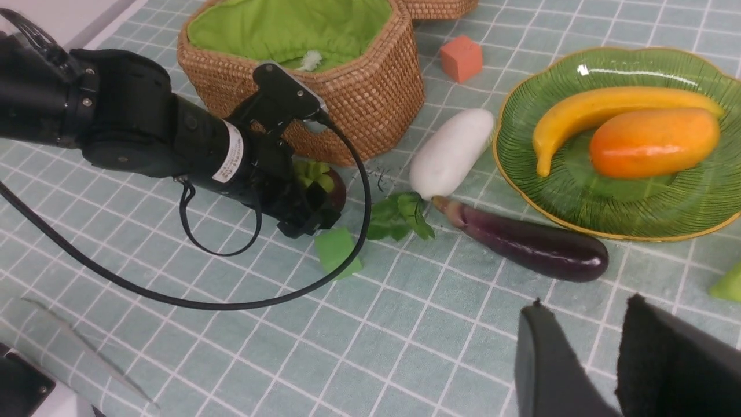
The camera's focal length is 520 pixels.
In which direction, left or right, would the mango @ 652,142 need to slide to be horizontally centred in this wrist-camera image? Left.
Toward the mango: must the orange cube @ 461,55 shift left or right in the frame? Right.
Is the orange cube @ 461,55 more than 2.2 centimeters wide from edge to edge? Yes.
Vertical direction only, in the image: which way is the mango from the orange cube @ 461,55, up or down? Down.
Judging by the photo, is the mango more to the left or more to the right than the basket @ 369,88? Right.
